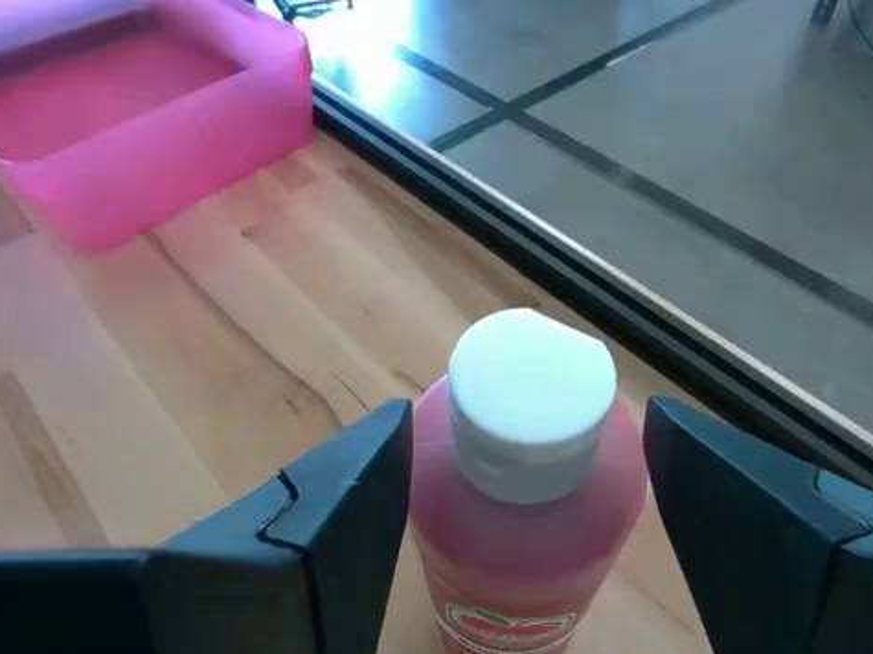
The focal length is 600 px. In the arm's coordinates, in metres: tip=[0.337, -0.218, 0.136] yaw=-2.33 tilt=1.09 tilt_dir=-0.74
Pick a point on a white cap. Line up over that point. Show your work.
White cap: at (532, 460)
Spot straight below the gripper: (543, 426)
Offset right in the image ≈ -0.003 m
Offset up in the image ≈ -0.013 m
Image right, in the arm's axes = (cos(yaw), sin(yaw)) = (cos(-2.33), sin(-2.33)) = (-0.688, -0.725)
Image up, in the arm's axes = (-sin(yaw), cos(yaw)) = (0.725, -0.688)
Move = offset right × image right + offset up × image up = -0.003 × (-0.688, -0.725) + (-0.013) × (0.725, -0.688) = (-0.007, 0.011) m
Goal = tip + move = (0.337, -0.218) + (-0.007, 0.011) = (0.330, -0.207) m
Length of the move = √((-0.007)² + 0.011²) = 0.013 m
Lined up before the move (within 0.02 m)? 0.013 < 0.02, so yes
